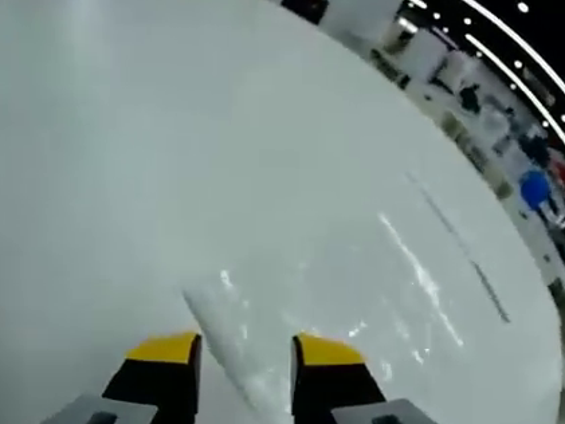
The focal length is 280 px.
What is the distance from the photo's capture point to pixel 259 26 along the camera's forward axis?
0.61 m

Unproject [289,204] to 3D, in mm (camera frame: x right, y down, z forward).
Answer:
(5, -6, 228)

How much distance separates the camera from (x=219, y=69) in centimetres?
33.4

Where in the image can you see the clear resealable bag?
(349, 305)

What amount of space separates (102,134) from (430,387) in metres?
0.33

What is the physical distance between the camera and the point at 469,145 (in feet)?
11.03

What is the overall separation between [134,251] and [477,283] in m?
0.41

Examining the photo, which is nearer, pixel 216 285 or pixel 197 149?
pixel 216 285

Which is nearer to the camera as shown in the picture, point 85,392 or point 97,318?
point 85,392

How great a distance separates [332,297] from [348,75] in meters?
0.62

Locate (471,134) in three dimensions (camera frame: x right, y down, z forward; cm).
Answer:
(146.7, -55.1, 175.7)

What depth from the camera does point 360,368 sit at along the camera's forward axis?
3.17 inches

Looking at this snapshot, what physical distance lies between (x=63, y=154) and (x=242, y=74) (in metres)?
0.27

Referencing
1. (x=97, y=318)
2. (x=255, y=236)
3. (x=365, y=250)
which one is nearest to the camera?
(x=97, y=318)

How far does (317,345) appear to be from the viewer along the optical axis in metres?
0.09

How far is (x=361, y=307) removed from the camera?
19.6 cm

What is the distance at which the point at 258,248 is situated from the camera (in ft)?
0.61

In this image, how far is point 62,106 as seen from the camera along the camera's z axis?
17.1cm
